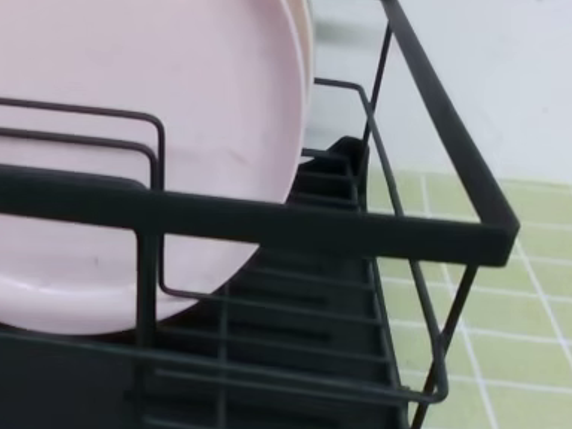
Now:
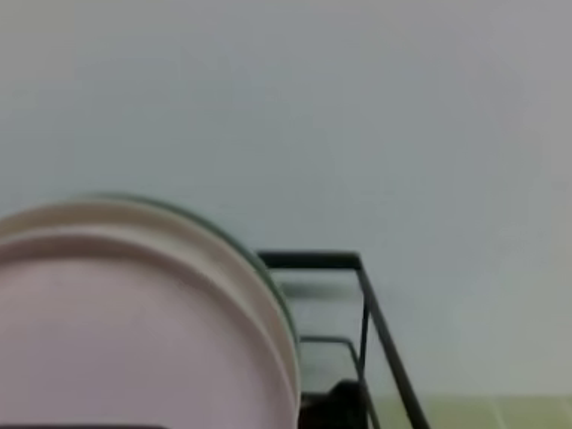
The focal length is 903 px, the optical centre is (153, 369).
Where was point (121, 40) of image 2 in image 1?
out of view
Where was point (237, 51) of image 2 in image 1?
out of view
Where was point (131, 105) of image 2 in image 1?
out of view
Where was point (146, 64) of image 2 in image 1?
out of view
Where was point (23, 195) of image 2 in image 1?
out of view
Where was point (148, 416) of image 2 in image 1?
[135, 103]
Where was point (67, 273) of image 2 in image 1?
out of view
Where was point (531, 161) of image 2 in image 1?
out of view
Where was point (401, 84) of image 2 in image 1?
out of view
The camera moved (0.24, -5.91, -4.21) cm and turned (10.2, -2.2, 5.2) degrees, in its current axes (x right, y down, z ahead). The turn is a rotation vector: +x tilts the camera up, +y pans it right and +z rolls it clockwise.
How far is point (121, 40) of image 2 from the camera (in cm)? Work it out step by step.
In image 1: out of view, so can't triangulate
Depth by eye ≈ 50.1 cm
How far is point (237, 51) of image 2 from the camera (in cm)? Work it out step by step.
In image 1: out of view, so can't triangulate
Depth by eye ≈ 50.2 cm
